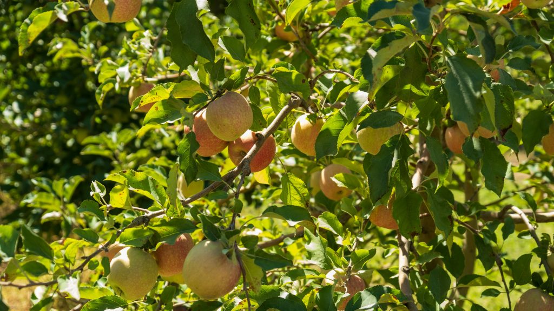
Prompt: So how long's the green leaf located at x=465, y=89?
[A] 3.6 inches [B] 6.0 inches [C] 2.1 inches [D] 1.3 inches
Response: A

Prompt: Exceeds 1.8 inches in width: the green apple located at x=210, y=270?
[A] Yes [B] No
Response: A

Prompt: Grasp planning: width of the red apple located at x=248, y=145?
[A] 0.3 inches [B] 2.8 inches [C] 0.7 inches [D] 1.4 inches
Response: B

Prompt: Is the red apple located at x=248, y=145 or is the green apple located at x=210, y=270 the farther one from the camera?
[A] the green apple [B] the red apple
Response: B

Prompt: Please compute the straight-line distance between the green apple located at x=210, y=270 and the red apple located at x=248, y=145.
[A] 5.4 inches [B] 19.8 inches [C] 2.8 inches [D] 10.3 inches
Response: D

